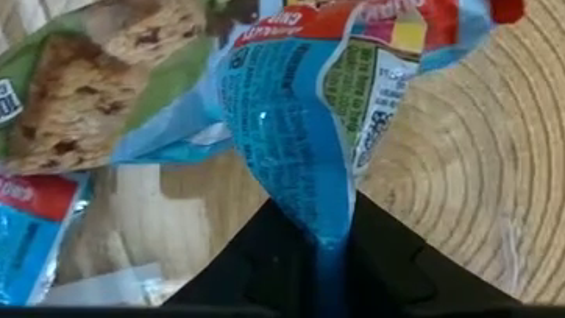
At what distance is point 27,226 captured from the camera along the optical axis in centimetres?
11.5

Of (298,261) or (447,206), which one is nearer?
(298,261)

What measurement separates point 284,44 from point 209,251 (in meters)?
0.07

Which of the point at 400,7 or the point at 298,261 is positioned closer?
the point at 298,261

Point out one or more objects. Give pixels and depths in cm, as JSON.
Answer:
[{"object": "blue-and-red granola bar", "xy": [361, 66], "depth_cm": 8.6}]

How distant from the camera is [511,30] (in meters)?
0.14

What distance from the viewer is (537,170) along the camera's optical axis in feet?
0.49

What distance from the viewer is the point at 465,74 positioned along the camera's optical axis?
139 mm

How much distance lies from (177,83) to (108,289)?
2.70 inches

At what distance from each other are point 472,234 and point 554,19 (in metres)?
0.07

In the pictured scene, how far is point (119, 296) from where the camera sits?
0.470ft

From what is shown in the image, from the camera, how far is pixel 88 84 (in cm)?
10.8

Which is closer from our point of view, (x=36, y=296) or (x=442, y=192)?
(x=36, y=296)

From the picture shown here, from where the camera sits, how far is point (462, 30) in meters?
0.10

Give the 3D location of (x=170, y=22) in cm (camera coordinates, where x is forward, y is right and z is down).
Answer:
(10.6, -2.4, -2.9)

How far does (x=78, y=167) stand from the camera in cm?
11.1

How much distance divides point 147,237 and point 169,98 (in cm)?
4.9

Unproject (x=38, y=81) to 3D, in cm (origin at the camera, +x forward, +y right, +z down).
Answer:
(10.8, -5.4, -1.7)
